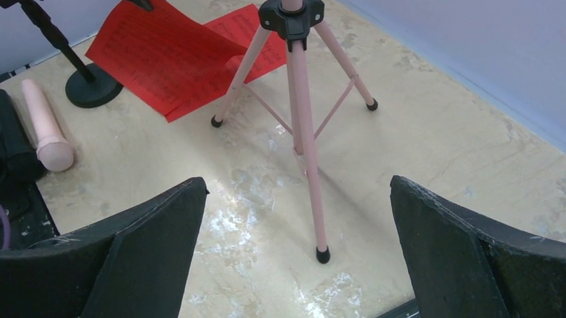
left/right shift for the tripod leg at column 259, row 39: 0.040 m to the left
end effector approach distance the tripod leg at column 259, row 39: 0.233 m
